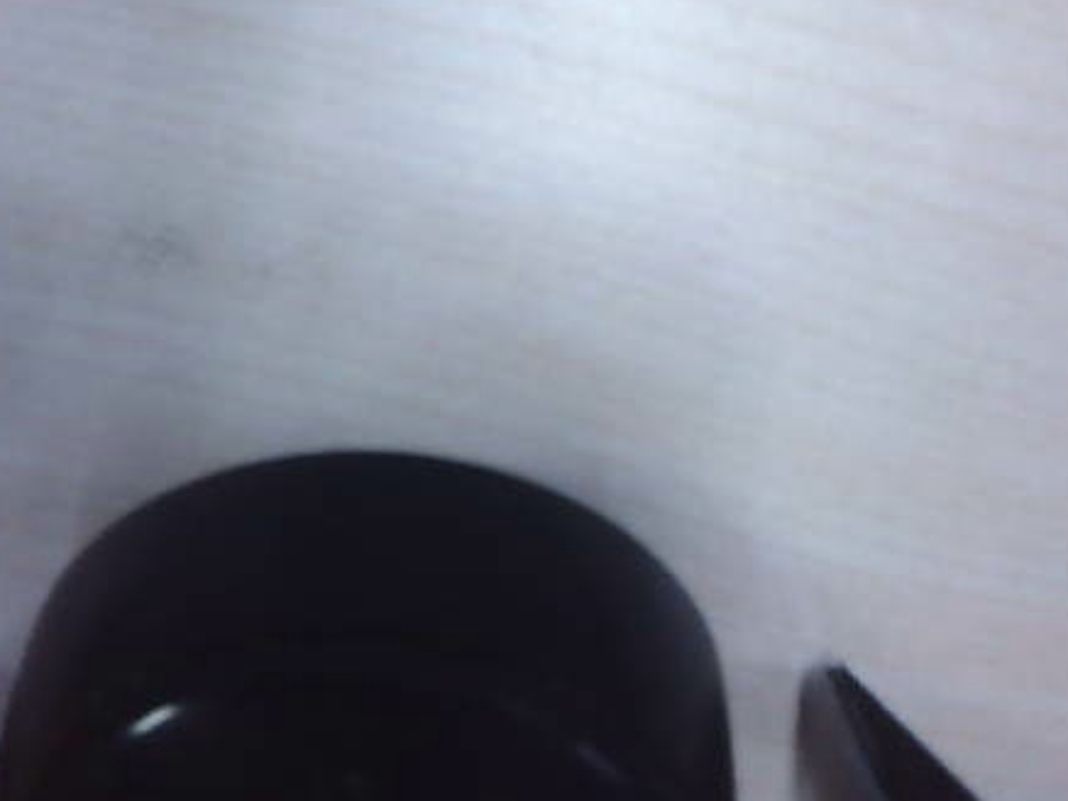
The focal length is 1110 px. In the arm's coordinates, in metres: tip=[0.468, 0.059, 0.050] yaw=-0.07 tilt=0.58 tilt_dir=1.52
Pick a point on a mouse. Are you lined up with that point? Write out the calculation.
Mouse: pixel (353, 655)
Going straight down, the gripper lands at: (389, 689)
Gap right in the picture ≈ 0.000 m
Gap up in the picture ≈ 0.010 m
Picture right, in the arm's axes = (cos(yaw), sin(yaw)) = (cos(-0.07), sin(-0.07)) = (0.998, -0.070)
Picture up, in the arm's axes = (-sin(yaw), cos(yaw)) = (0.070, 0.998)
Move = gap right · picture right + gap up · picture up = 0.000 · (0.998, -0.070) + 0.010 · (0.070, 0.998) = (0.001, 0.010) m
Goal = tip + move = (0.468, 0.059) + (0.001, 0.010) = (0.469, 0.069) m
Length of the move = √(0.001² + 0.010²) = 0.010 m
Lined up (within 0.02 m)? 0.010 < 0.02, so yes
